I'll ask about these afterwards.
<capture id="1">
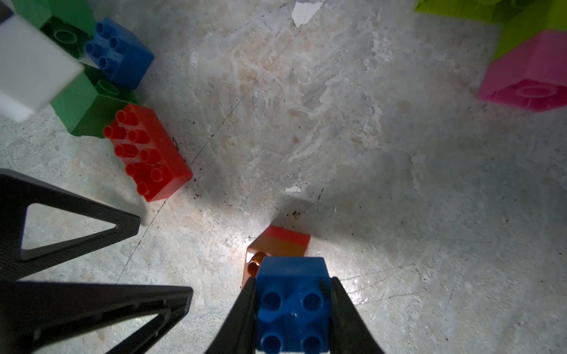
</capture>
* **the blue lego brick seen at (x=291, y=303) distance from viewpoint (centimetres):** 8.5
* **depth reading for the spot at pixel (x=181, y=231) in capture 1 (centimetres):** 16.5
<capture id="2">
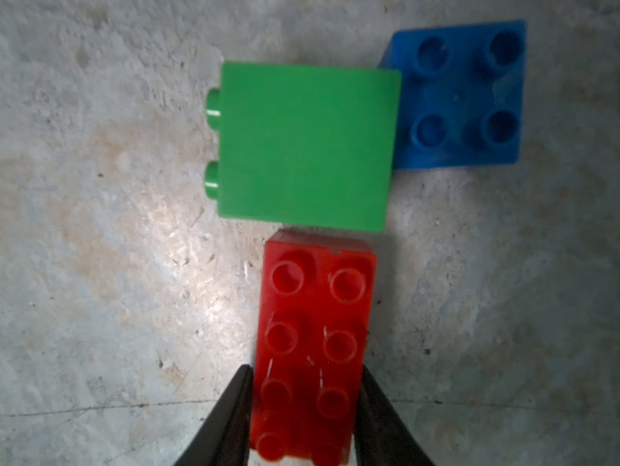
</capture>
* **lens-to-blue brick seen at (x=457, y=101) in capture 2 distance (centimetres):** 6.6
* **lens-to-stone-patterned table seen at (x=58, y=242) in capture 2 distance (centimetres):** 9.3
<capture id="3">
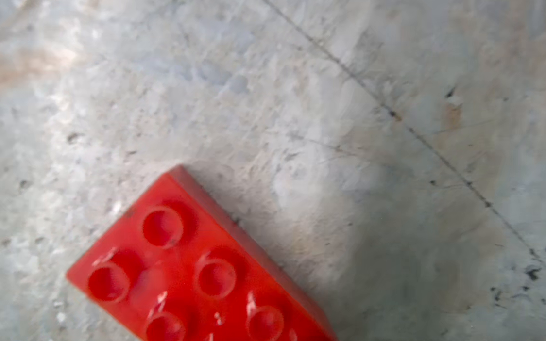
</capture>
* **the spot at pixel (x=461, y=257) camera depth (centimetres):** 11.2
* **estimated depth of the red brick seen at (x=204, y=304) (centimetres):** 7.8
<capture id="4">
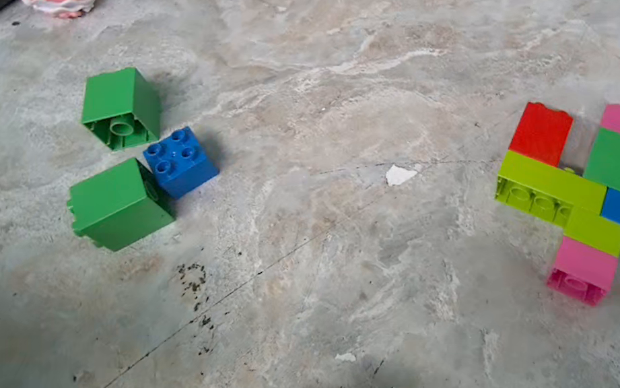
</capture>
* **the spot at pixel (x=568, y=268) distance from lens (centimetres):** 22.6
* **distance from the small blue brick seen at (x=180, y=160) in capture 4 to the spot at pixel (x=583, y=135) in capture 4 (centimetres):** 28.0
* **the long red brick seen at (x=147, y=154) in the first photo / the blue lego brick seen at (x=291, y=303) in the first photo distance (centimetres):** 13.5
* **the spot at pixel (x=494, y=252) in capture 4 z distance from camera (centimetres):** 27.2
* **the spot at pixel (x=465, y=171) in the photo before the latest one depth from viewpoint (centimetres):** 10.9
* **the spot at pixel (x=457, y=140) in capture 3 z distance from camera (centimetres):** 10.7
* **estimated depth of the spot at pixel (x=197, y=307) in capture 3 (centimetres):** 7.8
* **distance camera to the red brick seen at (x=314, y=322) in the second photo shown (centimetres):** 7.6
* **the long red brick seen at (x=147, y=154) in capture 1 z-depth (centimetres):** 14.4
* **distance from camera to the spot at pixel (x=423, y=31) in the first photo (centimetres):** 12.5
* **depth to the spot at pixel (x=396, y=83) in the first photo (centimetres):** 12.9
